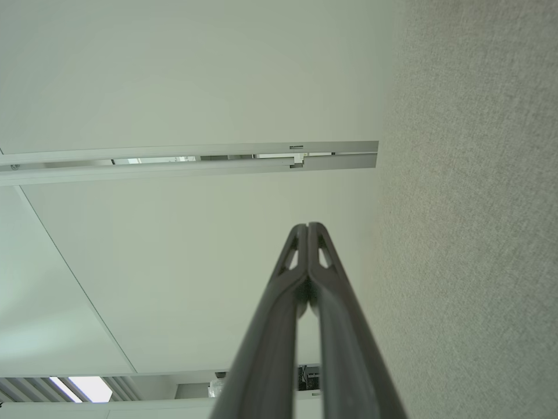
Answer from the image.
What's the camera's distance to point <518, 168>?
15.2 centimeters

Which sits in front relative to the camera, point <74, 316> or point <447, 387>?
Point <447, 387>

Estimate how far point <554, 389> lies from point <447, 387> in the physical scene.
11.3 centimeters

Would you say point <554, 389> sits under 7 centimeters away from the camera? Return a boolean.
False

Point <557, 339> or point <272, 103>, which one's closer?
Point <557, 339>

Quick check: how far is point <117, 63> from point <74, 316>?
95.4 centimeters

